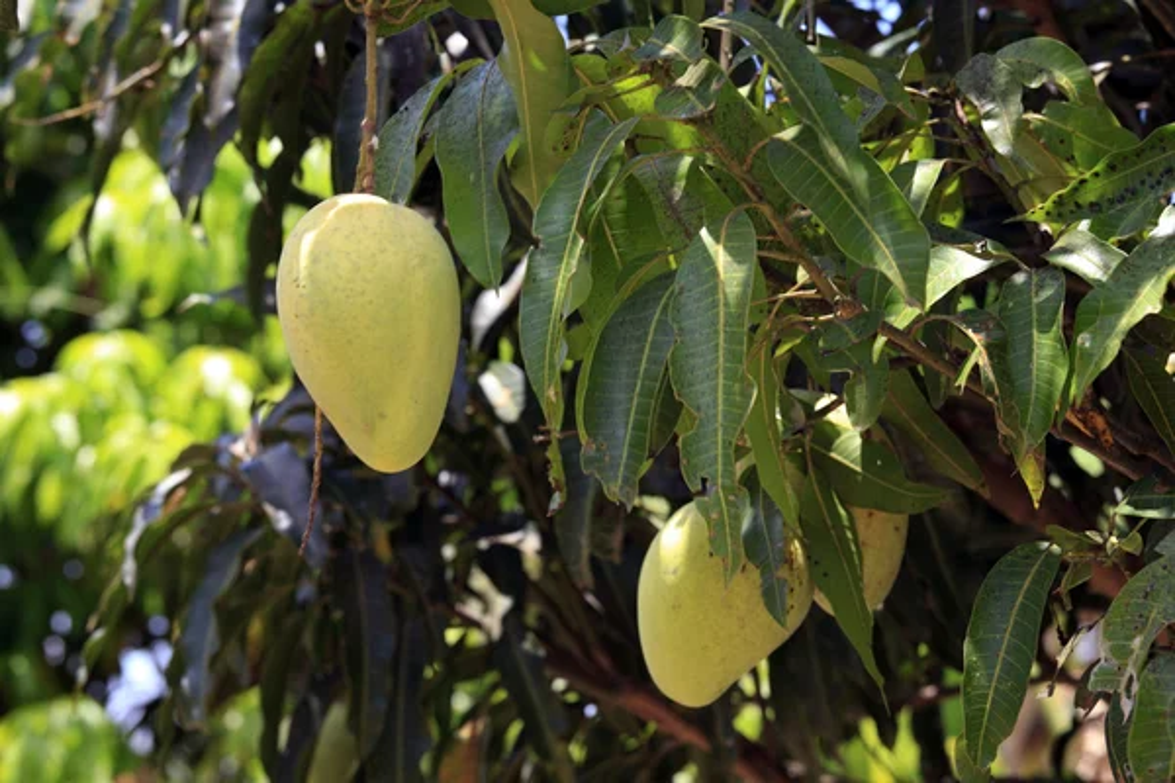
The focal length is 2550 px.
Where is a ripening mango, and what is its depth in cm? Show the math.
Location: (373, 323)
Opposite edges: (347, 194), (398, 470)
Size in the image = √((398 − 347)² + (470 − 194)²) = 281 px
Actual size ≈ 12.4 cm
Distance from the camera = focal length × actual size / size in the image = 2550 × 12.4 / 281 = 112.5 cm
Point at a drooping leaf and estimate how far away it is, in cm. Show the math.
Location: (559, 275)
Opposite edges: (555, 506), (594, 114)
Size in the image = √((594 − 555)² + (506 − 114)²) = 394 px
Actual size ≈ 17.3 cm
Distance from the camera = focal length × actual size / size in the image = 2550 × 17.3 / 394 = 112.0 cm
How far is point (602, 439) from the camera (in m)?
1.16
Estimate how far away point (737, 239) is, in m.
1.11
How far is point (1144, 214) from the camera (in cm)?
118.7
